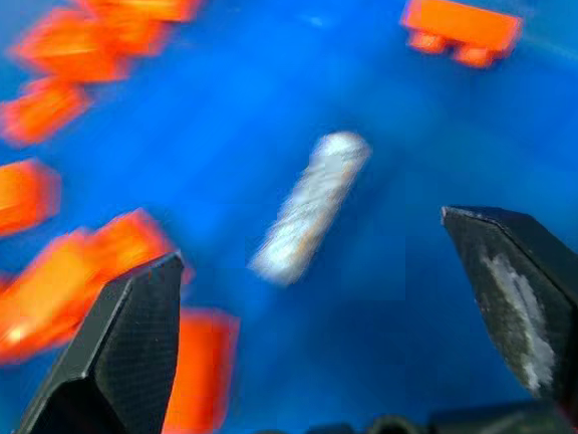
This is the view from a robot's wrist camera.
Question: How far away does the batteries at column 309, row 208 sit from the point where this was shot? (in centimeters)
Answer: 14.8 cm

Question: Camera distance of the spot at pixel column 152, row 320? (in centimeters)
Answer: 8.2 cm

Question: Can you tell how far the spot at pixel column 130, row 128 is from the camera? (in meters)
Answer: 0.183 m

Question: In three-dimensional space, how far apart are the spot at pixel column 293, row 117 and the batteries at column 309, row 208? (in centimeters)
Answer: 4.7 cm

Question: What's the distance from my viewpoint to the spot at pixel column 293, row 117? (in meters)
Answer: 0.171 m

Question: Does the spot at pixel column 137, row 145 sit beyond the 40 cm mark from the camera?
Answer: No

